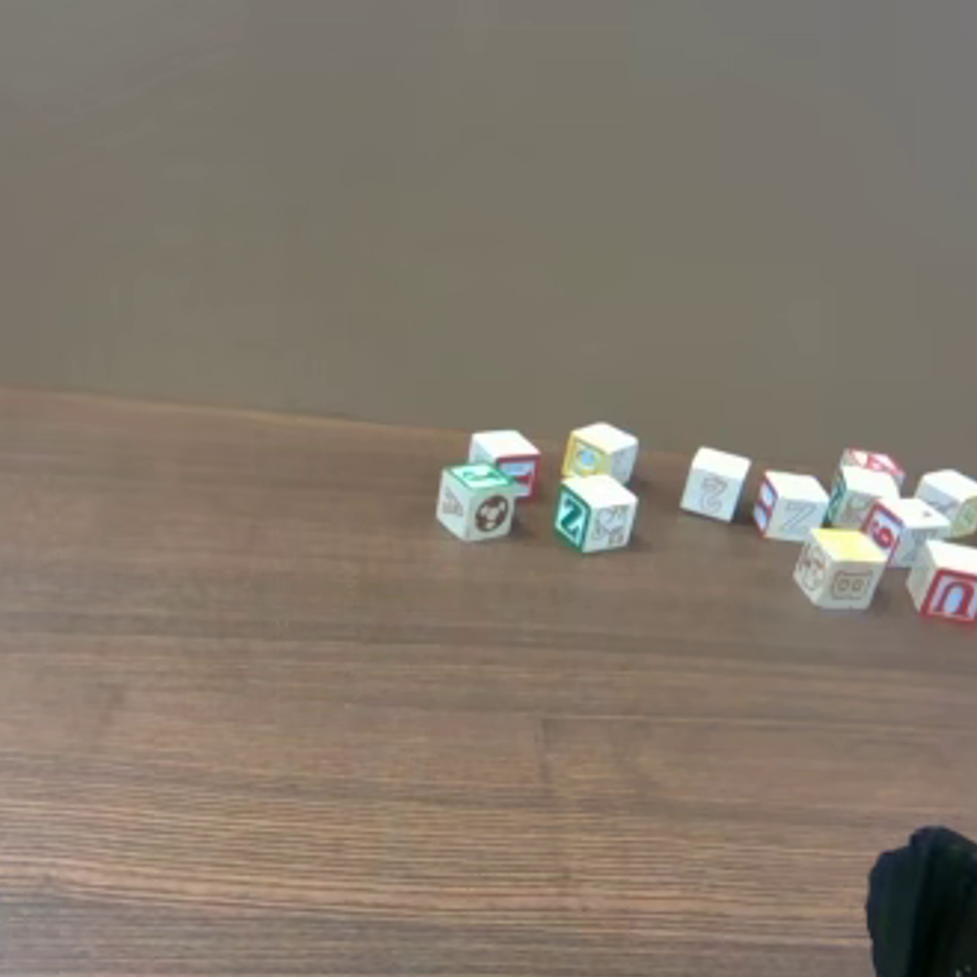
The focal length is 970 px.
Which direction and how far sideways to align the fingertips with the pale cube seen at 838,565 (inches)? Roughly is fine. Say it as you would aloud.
eight inches right
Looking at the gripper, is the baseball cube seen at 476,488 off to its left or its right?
right
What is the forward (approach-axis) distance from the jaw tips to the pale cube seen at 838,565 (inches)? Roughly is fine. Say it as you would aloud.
fourteen inches
